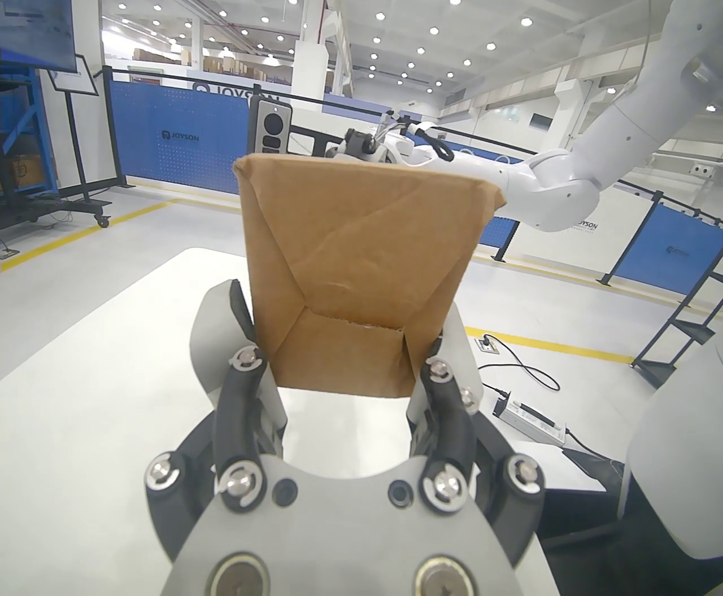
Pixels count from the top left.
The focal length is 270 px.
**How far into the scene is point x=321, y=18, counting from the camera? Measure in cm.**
325.1

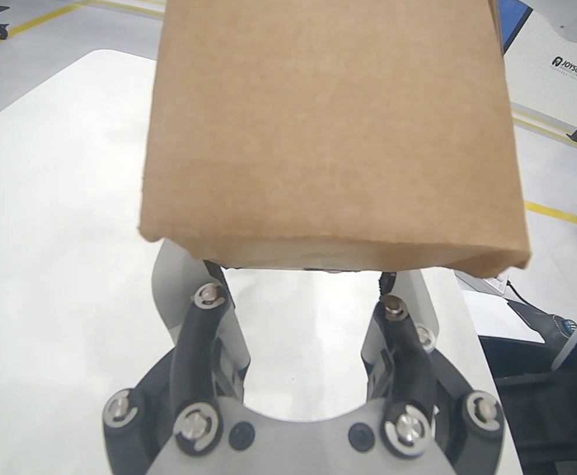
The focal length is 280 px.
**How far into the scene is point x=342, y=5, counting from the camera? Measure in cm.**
6.4

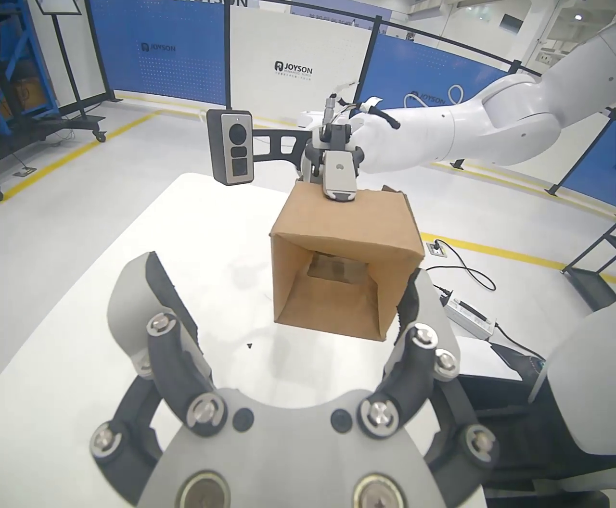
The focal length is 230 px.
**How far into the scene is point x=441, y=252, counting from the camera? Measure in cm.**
160.6

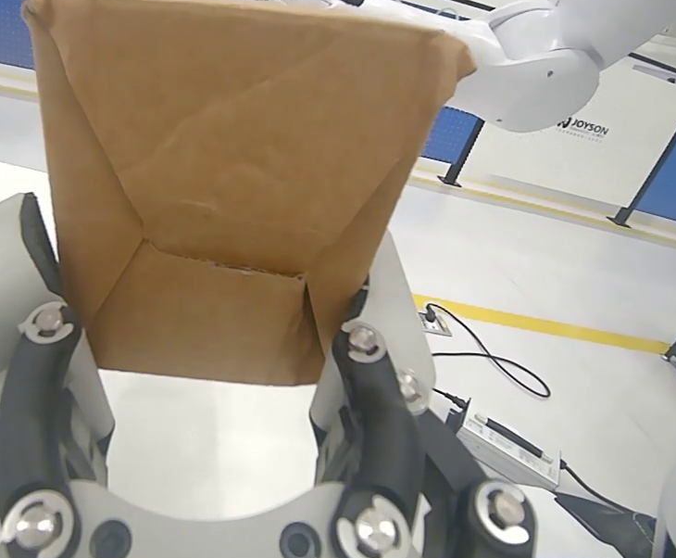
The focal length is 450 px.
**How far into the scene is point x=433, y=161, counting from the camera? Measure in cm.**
346.5

